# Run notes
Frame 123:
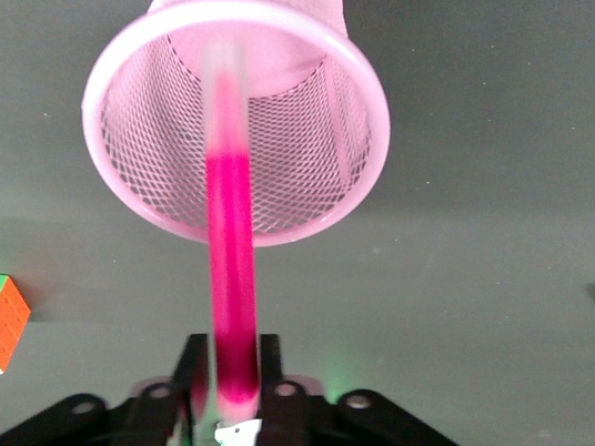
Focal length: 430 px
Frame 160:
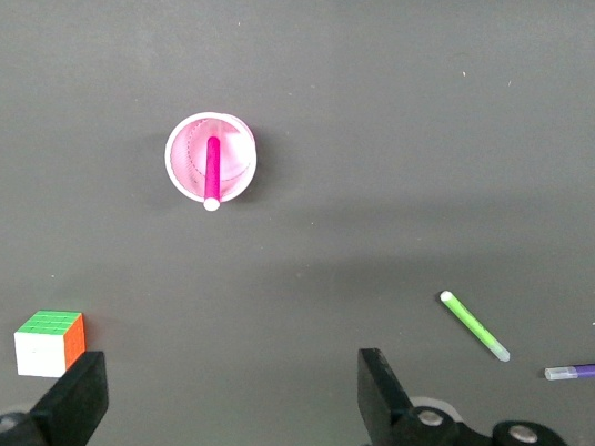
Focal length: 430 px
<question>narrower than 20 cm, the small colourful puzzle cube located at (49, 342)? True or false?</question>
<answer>True</answer>
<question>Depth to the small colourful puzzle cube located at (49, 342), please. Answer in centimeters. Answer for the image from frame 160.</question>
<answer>52.2 cm</answer>
